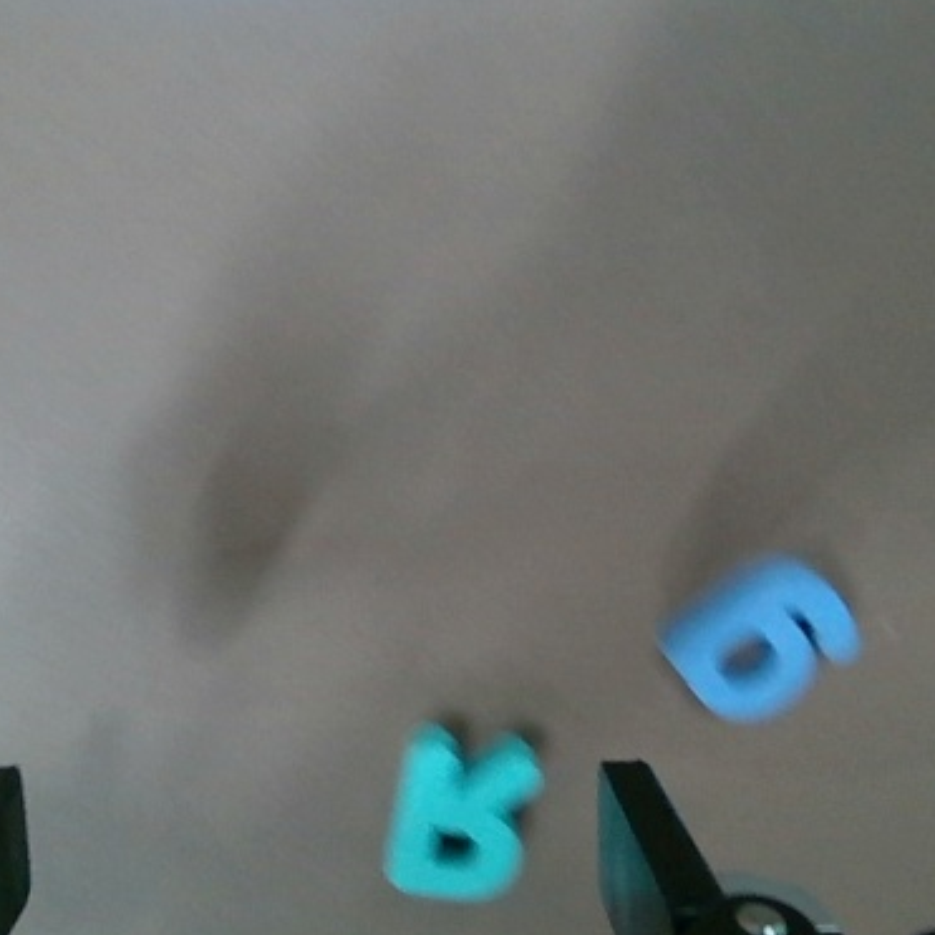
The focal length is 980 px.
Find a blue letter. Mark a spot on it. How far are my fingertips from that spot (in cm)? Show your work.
Where the fingertips would meet: at (314, 777), depth ≈ 16.4 cm
Blue letter: at (454, 848), depth ≈ 19.8 cm
Ahead = object depth − fingertip depth = 19.8 − 16.4 = 3.4 cm
Right of the fingertips ≈ 2.6 cm
Down from the fingertips ≈ 2.7 cm
Total distance = √(ahead² + right² + down²) = √(3.4² + 2.6² + 2.7²) = 5.1 cm
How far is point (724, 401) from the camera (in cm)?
18.1
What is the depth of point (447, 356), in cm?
17.8
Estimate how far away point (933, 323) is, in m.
0.177
